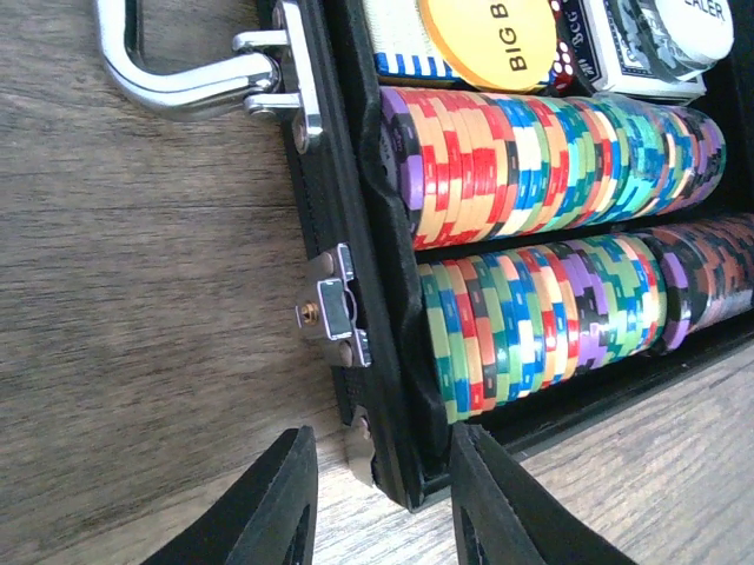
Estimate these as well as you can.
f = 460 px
Operator: Please state the horizontal and vertical adjustment that aligns the gripper's axis with the yellow BIG BLIND button.
A: 3.3 cm to the right / 7.9 cm down
B: 3.3 cm to the left / 7.9 cm down
C: 3.3 cm to the left / 7.9 cm up
D: 3.3 cm to the right / 7.9 cm up
Robot: D
Operator: What's the camera depth reading for the yellow BIG BLIND button?
A: 13.0 cm
B: 7.7 cm
Robot: A
